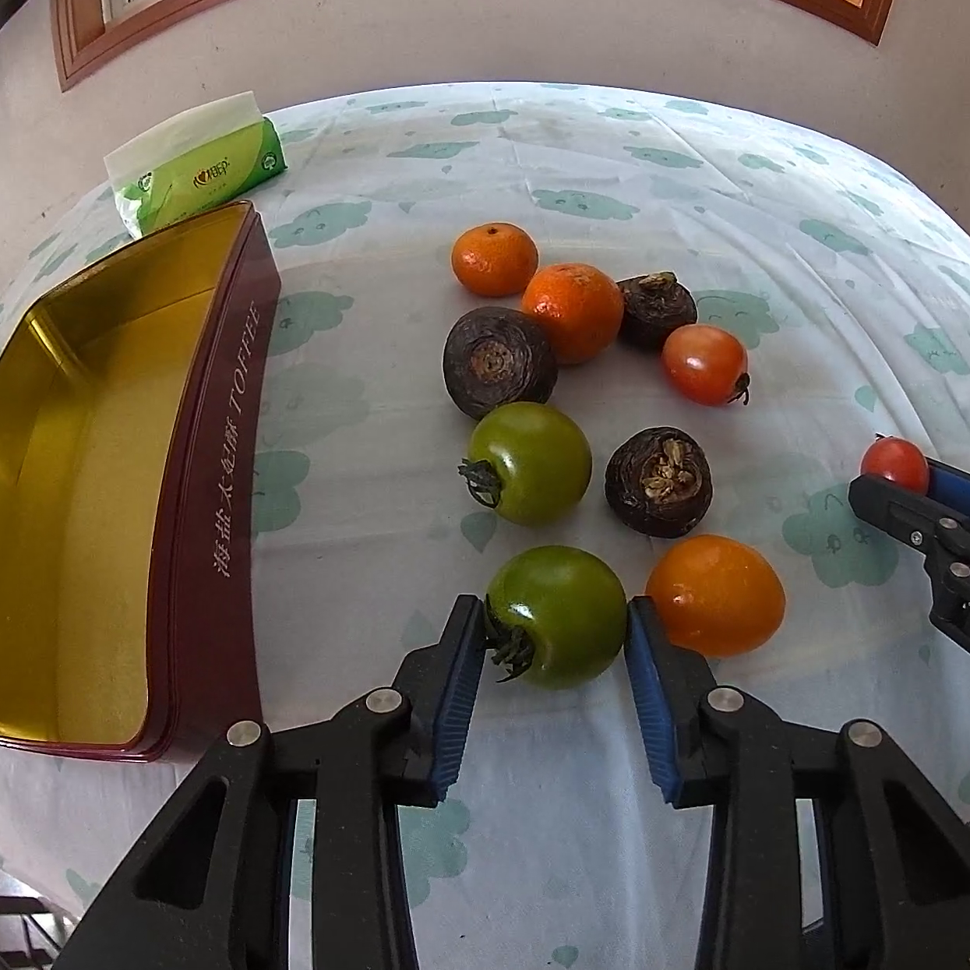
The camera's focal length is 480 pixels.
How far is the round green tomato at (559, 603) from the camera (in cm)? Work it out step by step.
True span: about 3.5 cm
Edge pixels: (529, 549), (599, 672)
Span in the image = sqrt((599 - 529)^2 + (672 - 549)^2) = 142 px
Distance = focal length * true span / span in the image = 480 * 3.5 / 142 = 11.8 cm
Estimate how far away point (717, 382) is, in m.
0.165
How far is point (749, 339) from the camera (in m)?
0.210
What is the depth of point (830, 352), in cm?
21.3
